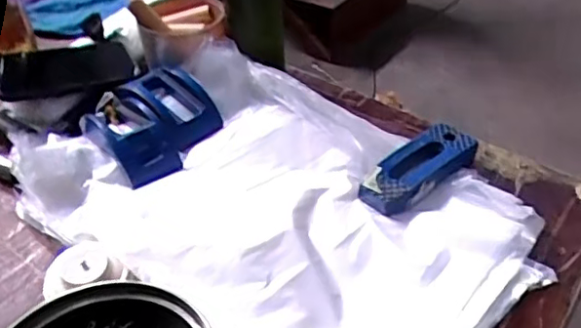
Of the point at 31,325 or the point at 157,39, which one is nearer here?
the point at 31,325

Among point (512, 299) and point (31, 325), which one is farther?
point (512, 299)

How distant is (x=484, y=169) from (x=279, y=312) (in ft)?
0.91

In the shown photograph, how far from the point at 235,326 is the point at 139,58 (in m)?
0.46

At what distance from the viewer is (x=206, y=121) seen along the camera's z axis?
0.67 meters

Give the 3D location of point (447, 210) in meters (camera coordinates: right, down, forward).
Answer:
(0.148, 0.043, 0.561)

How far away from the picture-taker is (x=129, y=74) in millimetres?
750

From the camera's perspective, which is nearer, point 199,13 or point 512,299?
point 512,299

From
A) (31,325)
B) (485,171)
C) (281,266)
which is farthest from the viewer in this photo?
(485,171)

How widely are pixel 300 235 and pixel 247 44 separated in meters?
0.33

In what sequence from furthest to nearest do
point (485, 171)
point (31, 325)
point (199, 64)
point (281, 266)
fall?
point (199, 64) > point (485, 171) > point (281, 266) > point (31, 325)

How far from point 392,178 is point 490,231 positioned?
4.00 inches

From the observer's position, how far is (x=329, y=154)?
619mm

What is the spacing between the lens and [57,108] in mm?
690

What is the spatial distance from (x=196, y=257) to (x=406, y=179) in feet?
0.70

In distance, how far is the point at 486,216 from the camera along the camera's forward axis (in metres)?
0.55

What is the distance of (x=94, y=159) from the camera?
62.0 cm

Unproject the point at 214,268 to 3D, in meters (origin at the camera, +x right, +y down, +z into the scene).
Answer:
(-0.060, 0.084, 0.478)

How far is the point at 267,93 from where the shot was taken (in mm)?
677

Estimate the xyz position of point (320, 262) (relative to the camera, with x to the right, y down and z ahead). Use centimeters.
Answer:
(2.5, 8.2, 50.0)

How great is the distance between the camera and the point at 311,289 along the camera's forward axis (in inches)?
18.82

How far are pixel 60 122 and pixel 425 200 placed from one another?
41.8 centimetres

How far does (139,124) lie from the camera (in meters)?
0.63
